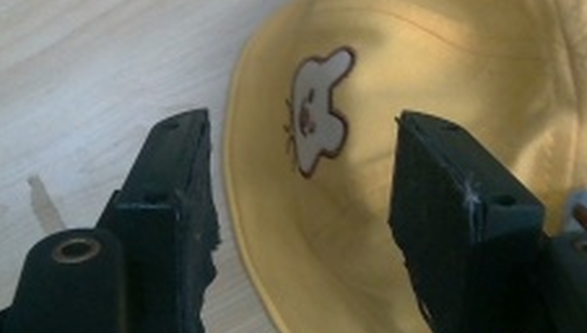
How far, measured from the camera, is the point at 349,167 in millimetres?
175

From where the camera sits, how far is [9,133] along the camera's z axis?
259mm

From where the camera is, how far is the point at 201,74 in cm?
27.2

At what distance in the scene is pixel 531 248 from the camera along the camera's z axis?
0.078 m

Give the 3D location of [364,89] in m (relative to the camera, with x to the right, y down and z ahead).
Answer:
(0.022, -0.024, 0.178)

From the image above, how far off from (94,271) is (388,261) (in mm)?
127

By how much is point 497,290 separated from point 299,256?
175mm

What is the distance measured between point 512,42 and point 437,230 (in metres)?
0.100

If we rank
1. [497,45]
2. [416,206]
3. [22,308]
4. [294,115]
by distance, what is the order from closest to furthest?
[22,308] < [416,206] < [497,45] < [294,115]

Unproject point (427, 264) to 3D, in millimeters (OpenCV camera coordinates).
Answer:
(21, 16, 93)

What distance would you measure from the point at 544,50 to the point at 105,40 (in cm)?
20.0

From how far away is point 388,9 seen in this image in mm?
187

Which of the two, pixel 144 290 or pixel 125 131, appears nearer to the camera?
pixel 144 290

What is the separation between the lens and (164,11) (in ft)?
0.907

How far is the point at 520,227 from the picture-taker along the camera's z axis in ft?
0.252

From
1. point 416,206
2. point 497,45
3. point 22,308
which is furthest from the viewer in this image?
point 497,45

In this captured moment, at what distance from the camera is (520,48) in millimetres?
164

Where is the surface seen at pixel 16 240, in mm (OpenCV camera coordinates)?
(-127, 34, 251)

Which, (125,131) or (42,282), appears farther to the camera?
(125,131)

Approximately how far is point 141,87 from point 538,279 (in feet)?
0.741

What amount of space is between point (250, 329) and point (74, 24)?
0.170 metres

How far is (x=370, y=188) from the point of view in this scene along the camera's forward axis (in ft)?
0.566

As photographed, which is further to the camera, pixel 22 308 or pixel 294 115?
pixel 294 115
